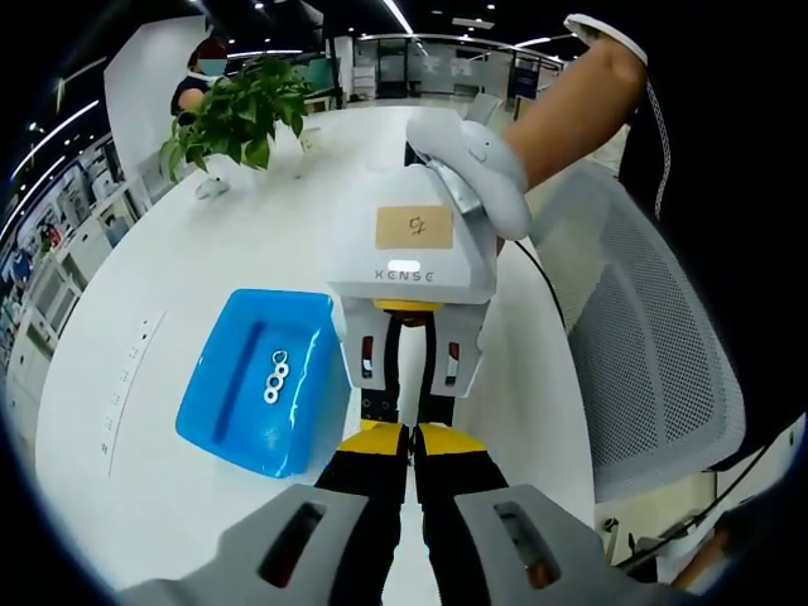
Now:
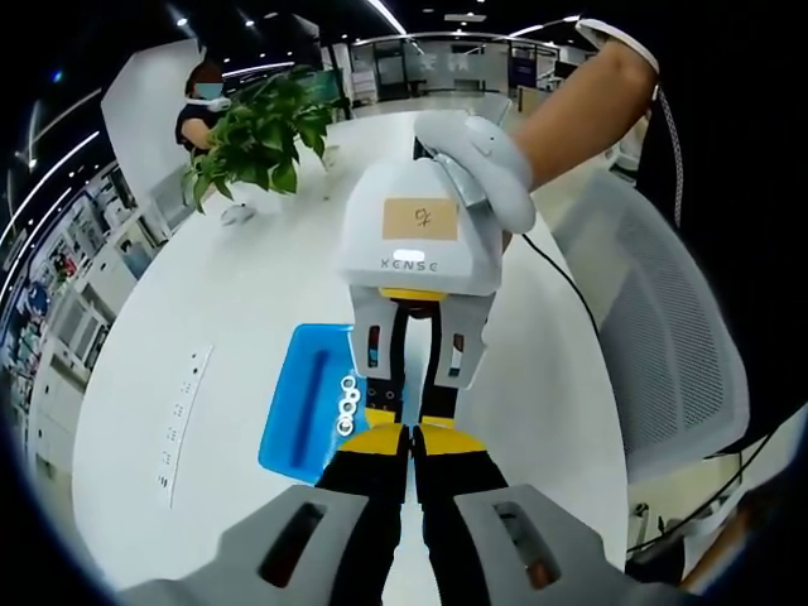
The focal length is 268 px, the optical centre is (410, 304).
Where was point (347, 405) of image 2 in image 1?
[274, 380]
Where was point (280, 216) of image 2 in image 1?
[251, 192]
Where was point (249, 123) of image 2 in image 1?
[233, 96]
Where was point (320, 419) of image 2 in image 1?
[246, 393]
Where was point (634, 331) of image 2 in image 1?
[608, 330]
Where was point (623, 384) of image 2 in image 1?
[592, 388]
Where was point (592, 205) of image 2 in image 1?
[569, 196]
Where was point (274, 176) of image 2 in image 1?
[247, 150]
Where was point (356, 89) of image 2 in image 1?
[355, 83]
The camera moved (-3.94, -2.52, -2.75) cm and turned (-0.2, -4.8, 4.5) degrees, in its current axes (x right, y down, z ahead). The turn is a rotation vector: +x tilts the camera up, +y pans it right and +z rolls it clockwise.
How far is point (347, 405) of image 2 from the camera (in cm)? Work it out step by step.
In image 1: (274, 380)
Lens distortion: too large to triangulate
Depth by eye ≈ 27.5 cm
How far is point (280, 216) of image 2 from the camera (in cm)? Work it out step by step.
In image 1: (251, 192)
Lens distortion: too large to triangulate
Depth by eye ≈ 58.4 cm
